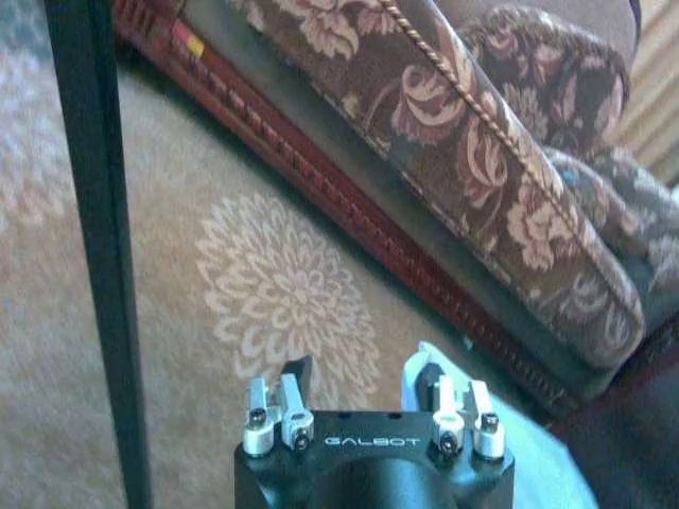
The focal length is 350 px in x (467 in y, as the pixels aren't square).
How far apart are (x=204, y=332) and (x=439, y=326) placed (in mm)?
781

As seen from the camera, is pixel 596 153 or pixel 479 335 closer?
pixel 479 335

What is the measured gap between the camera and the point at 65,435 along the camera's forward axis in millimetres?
353

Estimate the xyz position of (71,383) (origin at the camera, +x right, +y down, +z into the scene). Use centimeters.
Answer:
(-30.3, 10.4, 38.0)

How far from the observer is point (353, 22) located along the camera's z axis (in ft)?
1.900

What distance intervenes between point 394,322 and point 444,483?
0.828 metres

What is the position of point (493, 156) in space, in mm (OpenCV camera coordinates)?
(305, -156, 702)

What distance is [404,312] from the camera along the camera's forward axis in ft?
3.263

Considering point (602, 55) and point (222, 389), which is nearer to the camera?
point (222, 389)

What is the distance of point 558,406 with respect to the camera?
1.177 m

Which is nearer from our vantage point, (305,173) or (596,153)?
(305,173)

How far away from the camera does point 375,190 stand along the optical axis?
0.796 m

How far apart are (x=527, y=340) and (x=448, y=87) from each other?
67.8 centimetres

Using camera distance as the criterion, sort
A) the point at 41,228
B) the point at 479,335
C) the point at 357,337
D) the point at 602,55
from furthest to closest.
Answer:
the point at 602,55
the point at 479,335
the point at 357,337
the point at 41,228

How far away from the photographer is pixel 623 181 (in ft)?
4.358

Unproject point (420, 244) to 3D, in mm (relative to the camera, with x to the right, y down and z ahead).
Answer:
(193, -26, 877)

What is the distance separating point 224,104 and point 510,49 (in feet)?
3.414

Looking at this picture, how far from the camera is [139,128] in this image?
2.161 ft

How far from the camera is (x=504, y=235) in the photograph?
768 millimetres

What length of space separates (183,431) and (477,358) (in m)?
0.995

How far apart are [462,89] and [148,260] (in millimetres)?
590

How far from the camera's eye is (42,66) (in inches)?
22.75

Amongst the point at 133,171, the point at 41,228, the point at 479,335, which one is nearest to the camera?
the point at 41,228
